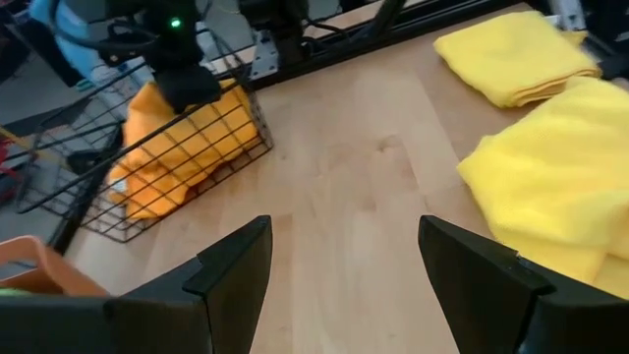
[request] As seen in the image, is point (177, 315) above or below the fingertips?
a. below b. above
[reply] a. below
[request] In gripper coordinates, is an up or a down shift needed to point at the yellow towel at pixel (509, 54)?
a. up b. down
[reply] a. up
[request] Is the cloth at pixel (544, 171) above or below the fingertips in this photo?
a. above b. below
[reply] a. above
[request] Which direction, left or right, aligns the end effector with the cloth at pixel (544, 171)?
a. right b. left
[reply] a. right
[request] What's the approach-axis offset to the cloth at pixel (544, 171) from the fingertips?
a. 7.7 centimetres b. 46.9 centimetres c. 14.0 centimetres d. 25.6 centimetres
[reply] c. 14.0 centimetres
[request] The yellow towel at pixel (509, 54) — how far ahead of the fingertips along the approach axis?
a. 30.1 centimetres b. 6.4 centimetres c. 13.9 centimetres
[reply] a. 30.1 centimetres
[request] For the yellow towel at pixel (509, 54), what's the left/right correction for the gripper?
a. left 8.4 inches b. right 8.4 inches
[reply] b. right 8.4 inches
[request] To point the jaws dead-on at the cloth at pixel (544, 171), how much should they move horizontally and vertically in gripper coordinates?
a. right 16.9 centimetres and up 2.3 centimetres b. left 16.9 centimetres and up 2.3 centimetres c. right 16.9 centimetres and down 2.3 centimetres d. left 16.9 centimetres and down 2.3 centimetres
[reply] c. right 16.9 centimetres and down 2.3 centimetres
